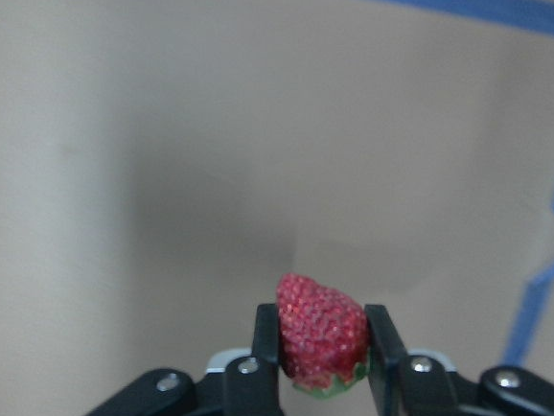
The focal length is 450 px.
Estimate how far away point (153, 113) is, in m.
0.163
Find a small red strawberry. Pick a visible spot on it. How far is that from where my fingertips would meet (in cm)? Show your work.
Where the fingertips would meet: pixel (322, 335), depth ~ 15.9 cm
Small red strawberry: pixel (321, 329), depth ~ 13.6 cm
Forward = object depth - fingertip depth = 13.6 - 15.9 = -2.3 cm
Right of the fingertips ~ -0.2 cm
Down from the fingertips ~ -0.7 cm
Total distance = sqrt(forward**2 + right**2 + down**2) = sqrt((-2.3)**2 + (-0.2)**2 + (-0.7)**2) = 2.4 cm
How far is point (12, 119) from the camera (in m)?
0.166
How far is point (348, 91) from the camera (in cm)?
15.8
